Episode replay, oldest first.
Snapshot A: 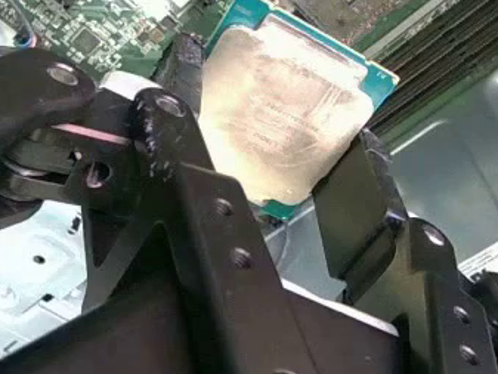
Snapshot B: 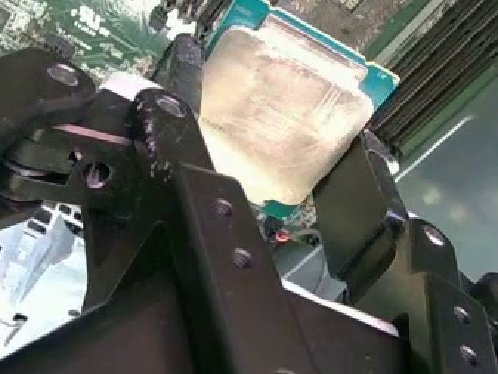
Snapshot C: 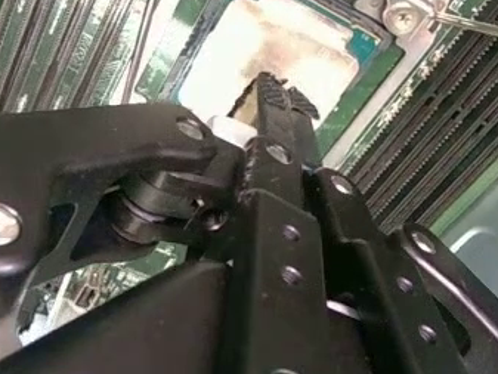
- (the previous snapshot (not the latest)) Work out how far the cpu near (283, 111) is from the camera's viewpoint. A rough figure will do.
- It's 14 centimetres away.
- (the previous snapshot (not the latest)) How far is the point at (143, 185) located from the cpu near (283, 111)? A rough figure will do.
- Roughly 5 centimetres in a straight line.
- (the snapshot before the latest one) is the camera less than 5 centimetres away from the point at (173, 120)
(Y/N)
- N
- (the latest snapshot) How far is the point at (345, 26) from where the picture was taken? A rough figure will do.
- Depth: 16 centimetres.
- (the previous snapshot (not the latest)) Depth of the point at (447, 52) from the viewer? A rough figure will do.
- 29 centimetres, roughly.
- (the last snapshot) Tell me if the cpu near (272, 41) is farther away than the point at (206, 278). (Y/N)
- Y
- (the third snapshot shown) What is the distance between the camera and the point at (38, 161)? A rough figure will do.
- Its depth is about 8 centimetres.
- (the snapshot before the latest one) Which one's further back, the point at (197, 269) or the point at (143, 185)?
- The point at (143, 185).
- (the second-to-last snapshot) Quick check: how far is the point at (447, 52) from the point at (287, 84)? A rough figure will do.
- Straight line: 18 centimetres.
